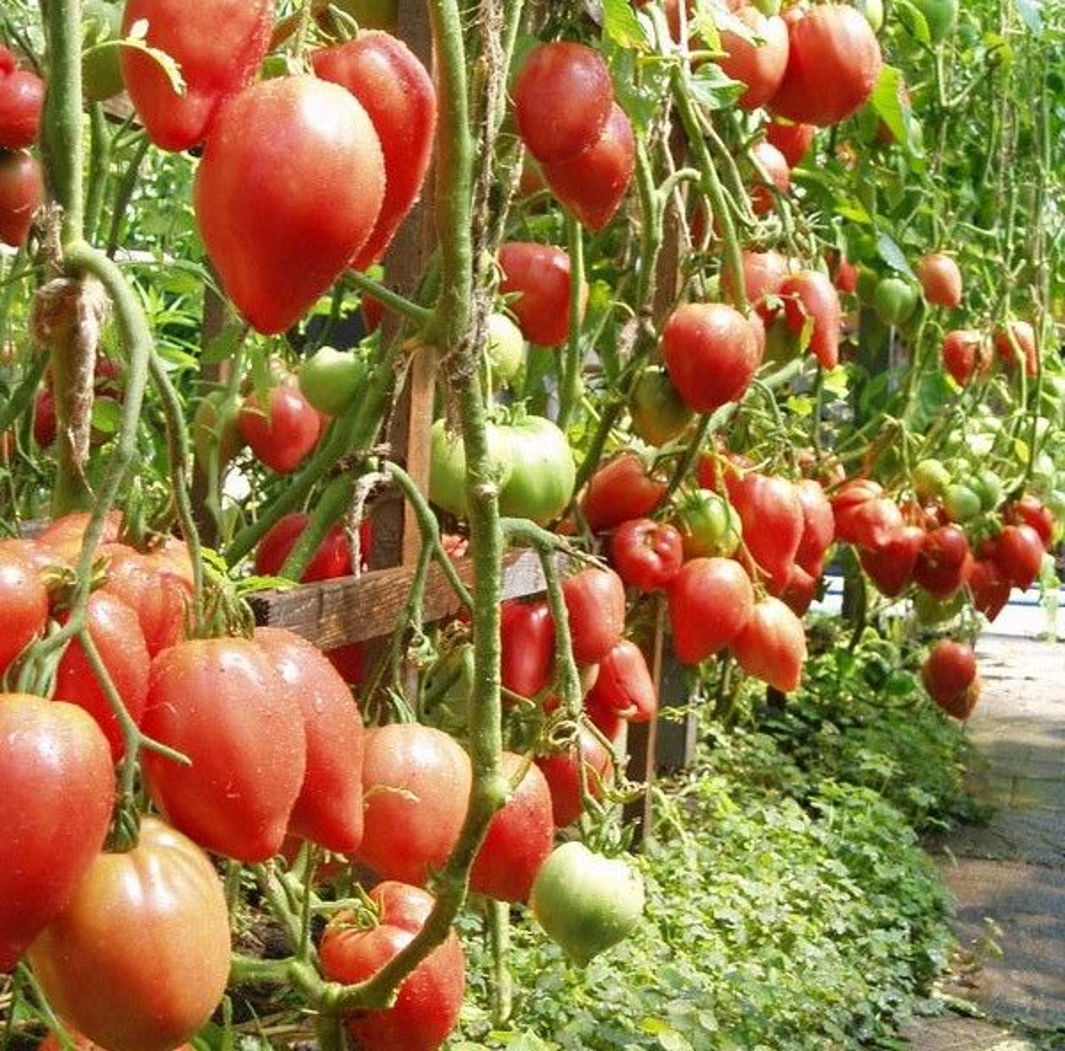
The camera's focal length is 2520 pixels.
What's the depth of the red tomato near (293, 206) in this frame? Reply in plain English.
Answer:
Roughly 0.96m.
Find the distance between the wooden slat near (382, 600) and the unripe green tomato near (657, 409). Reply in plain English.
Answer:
Close to 0.54m.
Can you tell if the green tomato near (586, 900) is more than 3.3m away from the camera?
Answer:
No.
